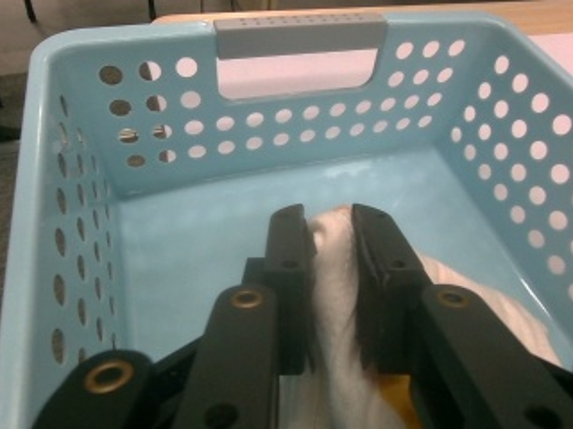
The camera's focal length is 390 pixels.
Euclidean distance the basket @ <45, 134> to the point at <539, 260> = 0.213 m
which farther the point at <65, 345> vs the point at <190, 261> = the point at <190, 261>
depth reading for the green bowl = not in the image
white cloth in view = yes
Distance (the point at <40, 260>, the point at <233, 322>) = 0.060 m
